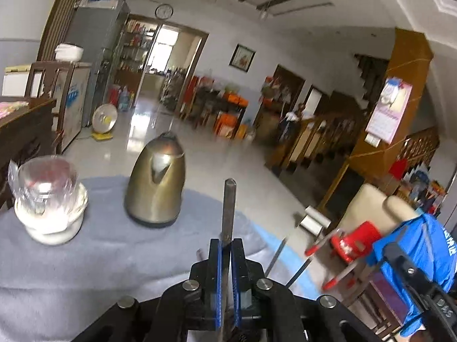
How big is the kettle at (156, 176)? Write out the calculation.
Real size: about 23.1 cm
Endpoints: (149, 227), (163, 132)
Size in the image = sqrt((163 - 149)^2 + (227 - 132)^2) = 96 px
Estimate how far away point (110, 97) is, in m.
3.105
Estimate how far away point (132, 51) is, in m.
3.136
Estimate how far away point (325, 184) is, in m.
2.588
